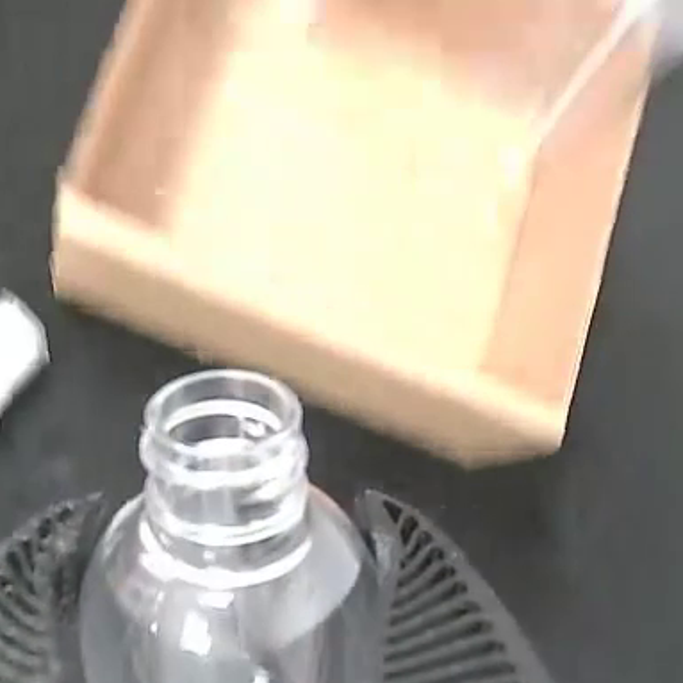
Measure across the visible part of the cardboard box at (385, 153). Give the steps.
Physical size ~ 15.8 cm
Edges: (108, 51), (610, 236)
Size in pixels = sqrt((610 - 108)**2 + (236 - 51)**2) = 535 px
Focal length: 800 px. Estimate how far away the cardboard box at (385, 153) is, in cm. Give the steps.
Distance = focal length * physical size / size in pixels = 800 * 15.8 / 535 = 23.6 cm
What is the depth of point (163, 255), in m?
0.21
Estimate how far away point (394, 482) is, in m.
0.27
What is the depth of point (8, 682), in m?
0.10
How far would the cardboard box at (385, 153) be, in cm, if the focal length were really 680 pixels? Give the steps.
Distance = focal length * physical size / size in pixels = 680 * 15.8 / 535 = 20.1 cm
